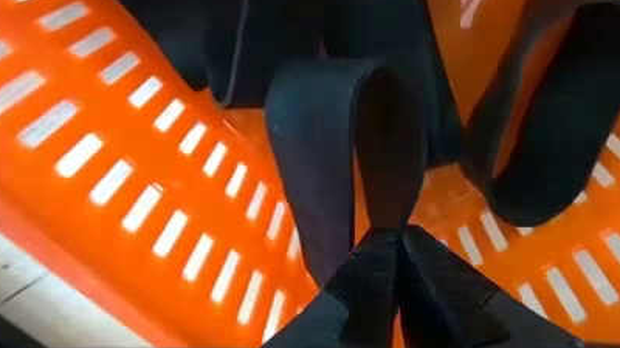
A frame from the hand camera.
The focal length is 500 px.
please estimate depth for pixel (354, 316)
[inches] Roughly 2.6 in from the viewpoint.
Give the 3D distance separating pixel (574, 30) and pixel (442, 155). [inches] Roughly 1.6 in in a straight line.
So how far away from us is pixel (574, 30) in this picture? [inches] Depth: 4.1 in.
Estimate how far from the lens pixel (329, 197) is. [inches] Approximately 3.7 in.
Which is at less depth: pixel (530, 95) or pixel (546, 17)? It looks like pixel (546, 17) is nearer.
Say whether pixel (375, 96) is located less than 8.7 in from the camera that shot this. Yes
